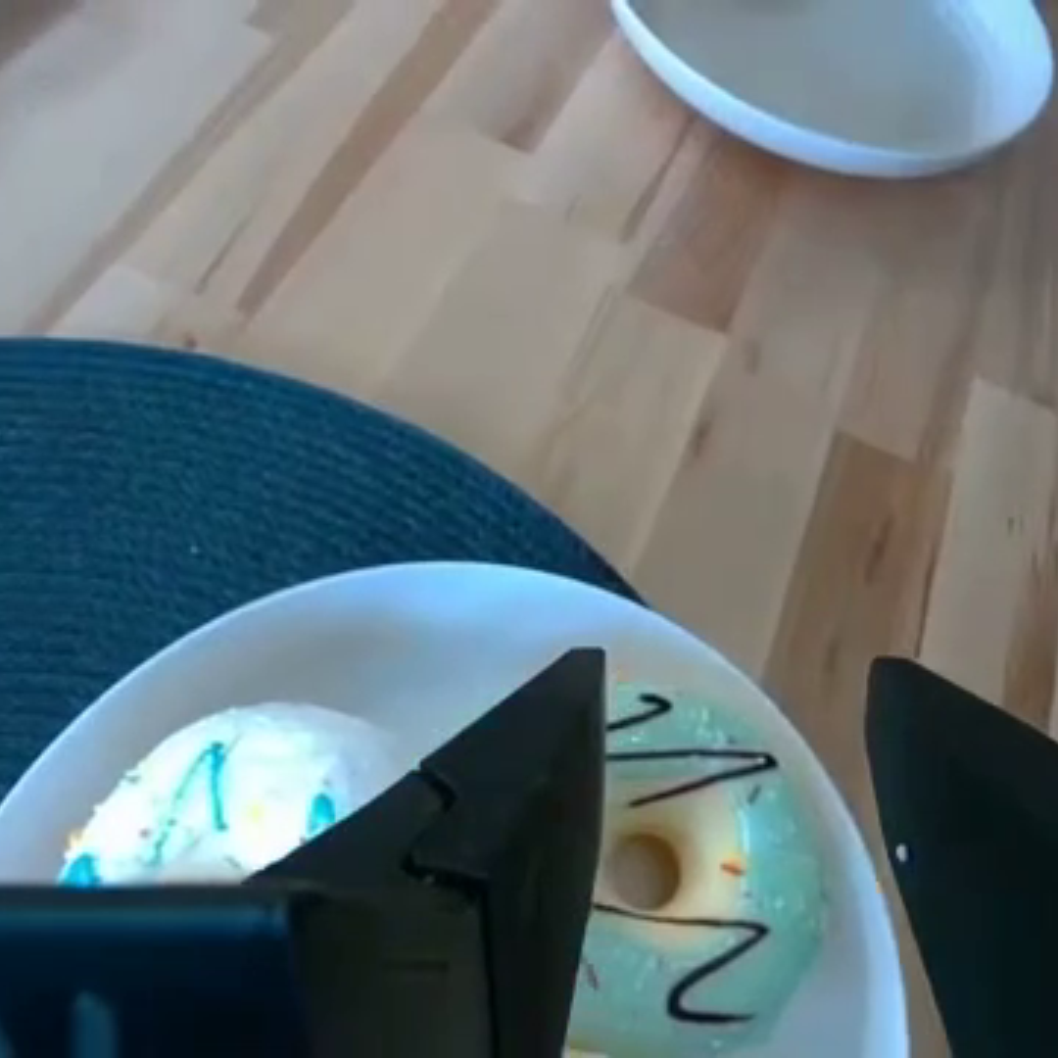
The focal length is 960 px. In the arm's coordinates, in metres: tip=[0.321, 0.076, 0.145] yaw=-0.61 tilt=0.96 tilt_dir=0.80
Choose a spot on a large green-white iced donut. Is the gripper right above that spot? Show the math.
Large green-white iced donut: at (695, 965)
Going straight down, the gripper lands at: (583, 947)
Offset right in the image: about 0.019 m
Offset up in the image: about -0.008 m
Image right, in the arm's axes = (cos(yaw), sin(yaw)) = (cos(-0.61), sin(-0.61)) = (0.820, -0.573)
Image up, in the arm's axes = (-sin(yaw), cos(yaw)) = (0.573, 0.820)
Move = offset right * image right + offset up * image up = 0.019 * (0.820, -0.573) + (-0.008) * (0.573, 0.820) = (0.011, -0.017) m
Target = tip + move = (0.321, 0.076) + (0.011, -0.017) = (0.332, 0.059) m
Length of the move = sqrt(0.011^2 + (-0.017)^2) = 0.02025 m
Lined up (within 0.02 m)? 0.02025 >= 0.02, so no
